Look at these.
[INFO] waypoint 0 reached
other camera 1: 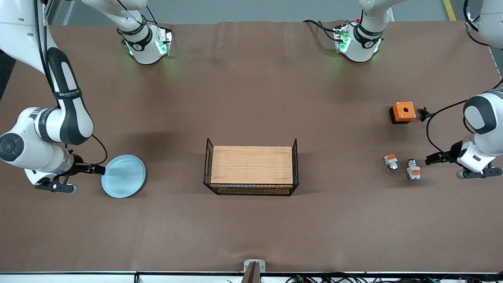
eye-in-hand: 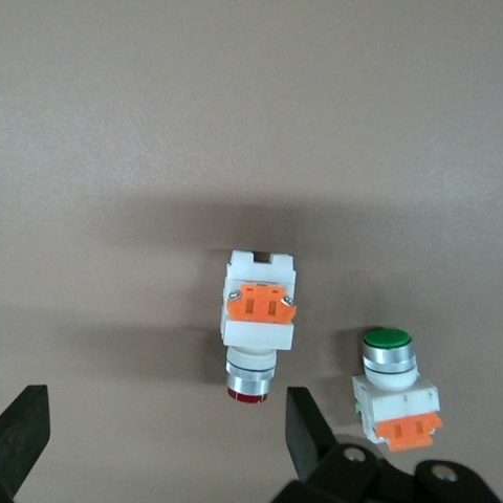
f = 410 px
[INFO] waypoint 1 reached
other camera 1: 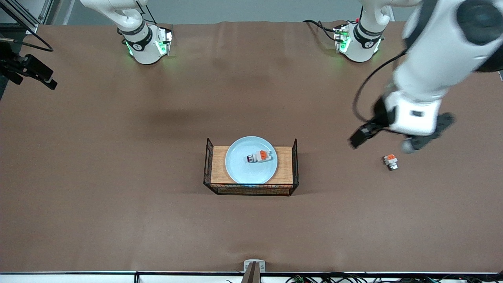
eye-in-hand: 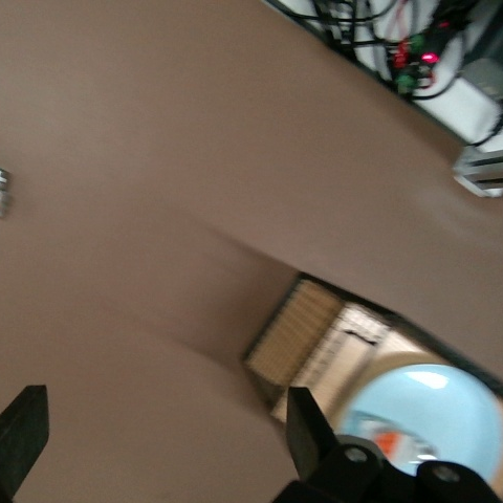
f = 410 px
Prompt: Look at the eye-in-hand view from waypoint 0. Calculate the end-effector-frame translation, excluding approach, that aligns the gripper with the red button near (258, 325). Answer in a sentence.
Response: Move 1.8 inches to the right and 0.8 inches up.

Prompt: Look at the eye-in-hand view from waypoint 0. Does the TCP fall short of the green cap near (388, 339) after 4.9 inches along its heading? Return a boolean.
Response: false

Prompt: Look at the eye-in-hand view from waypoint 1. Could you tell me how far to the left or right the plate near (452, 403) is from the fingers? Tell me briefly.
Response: 11.4 inches to the right, roughly.

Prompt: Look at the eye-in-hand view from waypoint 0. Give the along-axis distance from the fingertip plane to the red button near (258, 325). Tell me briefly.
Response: 2.2 inches along the approach axis.

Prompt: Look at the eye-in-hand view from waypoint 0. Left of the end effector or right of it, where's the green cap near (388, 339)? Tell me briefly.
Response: My answer: right.

